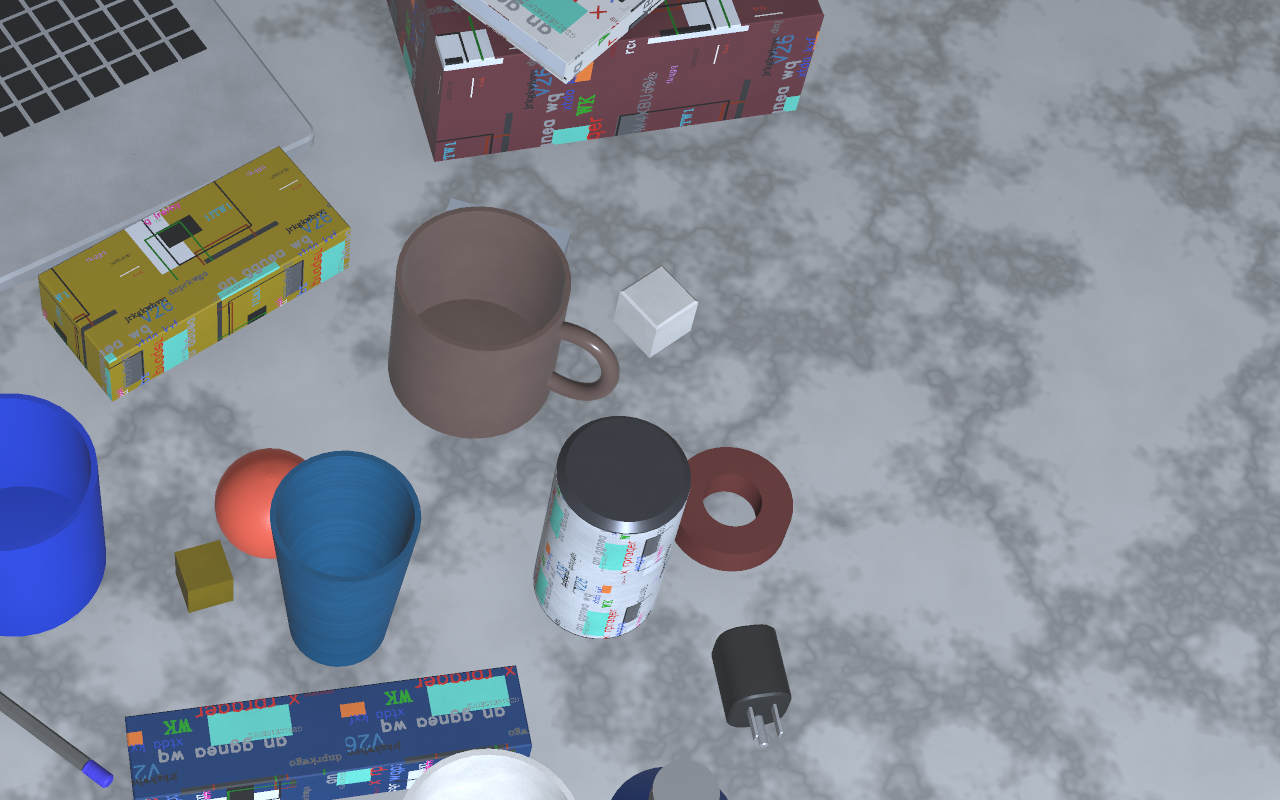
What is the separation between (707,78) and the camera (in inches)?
56.50

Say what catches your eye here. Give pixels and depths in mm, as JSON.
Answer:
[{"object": "cup", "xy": [344, 538], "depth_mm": 1245}]

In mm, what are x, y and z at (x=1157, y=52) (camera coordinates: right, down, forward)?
(325, -218, 1553)

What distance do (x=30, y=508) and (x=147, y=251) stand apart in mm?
153

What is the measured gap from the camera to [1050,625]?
1.324 metres

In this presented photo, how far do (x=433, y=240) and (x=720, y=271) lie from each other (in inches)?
7.35

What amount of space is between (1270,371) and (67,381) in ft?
2.235

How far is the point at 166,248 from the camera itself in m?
1.327

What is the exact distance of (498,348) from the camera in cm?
126.5

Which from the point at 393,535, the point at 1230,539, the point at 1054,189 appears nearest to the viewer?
the point at 393,535

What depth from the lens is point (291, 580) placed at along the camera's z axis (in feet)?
3.866

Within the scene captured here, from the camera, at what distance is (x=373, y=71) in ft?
4.791

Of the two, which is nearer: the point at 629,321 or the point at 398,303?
the point at 398,303

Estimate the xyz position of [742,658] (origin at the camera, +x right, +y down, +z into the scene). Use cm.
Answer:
(5.2, 13.0, 124.6)

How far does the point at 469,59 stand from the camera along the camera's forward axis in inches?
53.57

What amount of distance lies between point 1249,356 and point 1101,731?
0.884 ft

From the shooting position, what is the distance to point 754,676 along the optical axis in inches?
48.85
